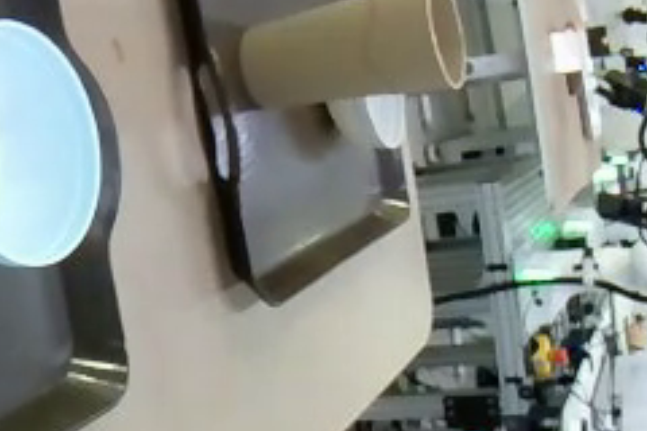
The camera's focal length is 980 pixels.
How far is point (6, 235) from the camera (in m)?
0.418
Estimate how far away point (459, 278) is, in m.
2.526
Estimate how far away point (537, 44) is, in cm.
219.0
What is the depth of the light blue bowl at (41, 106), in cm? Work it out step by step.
Physical span ≈ 11.4 cm
Edge pixels: (25, 25), (50, 266)
Span in the image = √((50 − 25)² + (266 − 25)²) = 242 px
Distance from the camera = focal length × physical span ÷ span in the image = 980 × 11.4 ÷ 242 = 46.2 cm
